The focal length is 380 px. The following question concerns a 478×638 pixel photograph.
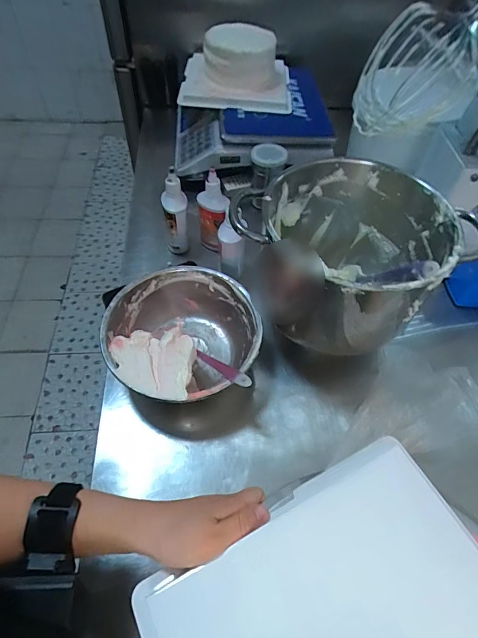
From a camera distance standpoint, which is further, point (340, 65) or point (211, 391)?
point (340, 65)

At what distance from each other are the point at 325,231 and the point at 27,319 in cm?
132.4

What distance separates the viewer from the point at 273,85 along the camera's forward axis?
828mm

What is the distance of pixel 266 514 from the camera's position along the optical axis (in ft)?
1.075

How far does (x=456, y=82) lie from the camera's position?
56.7cm

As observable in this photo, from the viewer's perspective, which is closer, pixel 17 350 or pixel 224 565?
pixel 224 565

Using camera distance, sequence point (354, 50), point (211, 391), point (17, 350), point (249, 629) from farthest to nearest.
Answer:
point (17, 350) > point (354, 50) > point (211, 391) > point (249, 629)

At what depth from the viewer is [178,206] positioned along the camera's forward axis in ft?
2.023

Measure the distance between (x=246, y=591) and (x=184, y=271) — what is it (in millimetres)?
400

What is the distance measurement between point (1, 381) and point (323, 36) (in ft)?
4.738

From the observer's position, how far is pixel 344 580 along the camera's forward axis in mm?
302

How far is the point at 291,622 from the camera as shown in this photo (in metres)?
0.289

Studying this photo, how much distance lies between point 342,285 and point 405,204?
20.9 cm

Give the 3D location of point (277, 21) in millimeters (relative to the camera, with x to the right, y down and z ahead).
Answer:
(83, -643, 815)

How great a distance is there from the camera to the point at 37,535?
0.960 feet

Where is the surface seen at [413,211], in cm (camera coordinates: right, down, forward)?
(23.5, -14.4, 50.7)

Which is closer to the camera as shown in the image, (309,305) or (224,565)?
(224,565)

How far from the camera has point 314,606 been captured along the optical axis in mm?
294

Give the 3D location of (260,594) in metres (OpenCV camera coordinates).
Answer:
(0.017, 0.218, 0.298)

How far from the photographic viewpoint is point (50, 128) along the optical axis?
2.178 meters

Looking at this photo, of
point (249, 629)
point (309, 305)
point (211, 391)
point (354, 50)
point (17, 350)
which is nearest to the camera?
point (249, 629)

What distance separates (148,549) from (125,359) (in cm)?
23.1

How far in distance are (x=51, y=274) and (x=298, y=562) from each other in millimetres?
1581
